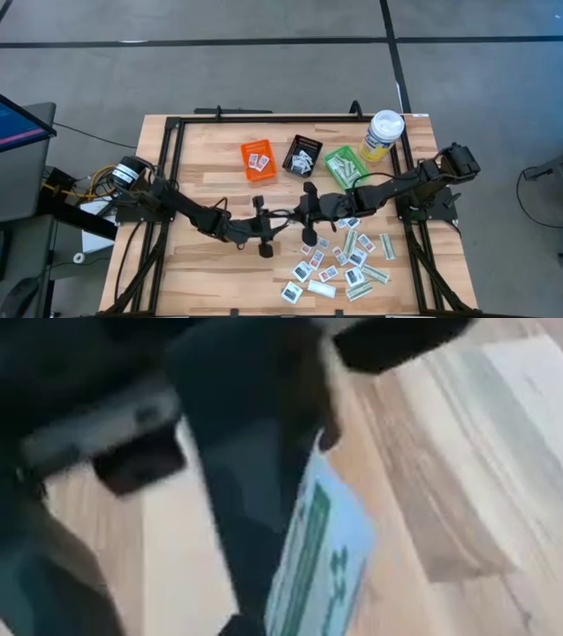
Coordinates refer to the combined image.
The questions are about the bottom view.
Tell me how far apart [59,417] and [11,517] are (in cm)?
2.6

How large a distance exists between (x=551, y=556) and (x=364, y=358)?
0.190m

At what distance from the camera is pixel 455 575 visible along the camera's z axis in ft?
1.027

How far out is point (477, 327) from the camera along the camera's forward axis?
473 mm

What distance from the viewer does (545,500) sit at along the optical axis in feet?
1.134

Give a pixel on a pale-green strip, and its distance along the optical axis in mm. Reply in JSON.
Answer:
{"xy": [324, 599], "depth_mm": 75}

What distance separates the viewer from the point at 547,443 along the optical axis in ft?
1.241

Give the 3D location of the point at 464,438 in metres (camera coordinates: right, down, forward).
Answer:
(0.099, -0.020, 0.385)

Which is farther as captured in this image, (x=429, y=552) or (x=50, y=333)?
(x=429, y=552)

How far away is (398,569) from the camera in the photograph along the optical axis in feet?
1.038

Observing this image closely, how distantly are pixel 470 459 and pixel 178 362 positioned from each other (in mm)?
270

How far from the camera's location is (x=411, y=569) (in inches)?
12.45

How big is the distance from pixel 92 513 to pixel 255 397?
245 millimetres

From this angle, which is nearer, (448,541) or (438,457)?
(448,541)

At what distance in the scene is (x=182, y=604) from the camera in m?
0.307

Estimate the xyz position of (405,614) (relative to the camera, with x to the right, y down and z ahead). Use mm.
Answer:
(53, 60, 297)

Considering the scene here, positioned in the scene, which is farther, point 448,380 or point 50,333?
point 448,380

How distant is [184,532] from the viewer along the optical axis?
34.2cm
